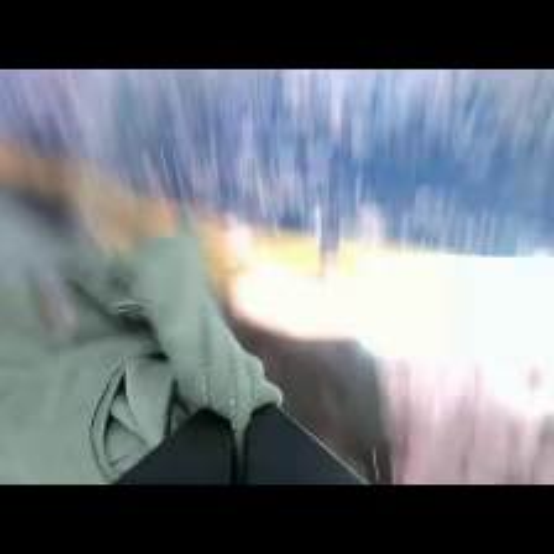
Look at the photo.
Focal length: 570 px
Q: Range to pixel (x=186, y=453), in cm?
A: 13.8 centimetres
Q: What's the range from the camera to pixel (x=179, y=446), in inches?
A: 5.6 inches
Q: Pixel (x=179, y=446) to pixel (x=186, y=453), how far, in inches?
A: 0.2 inches
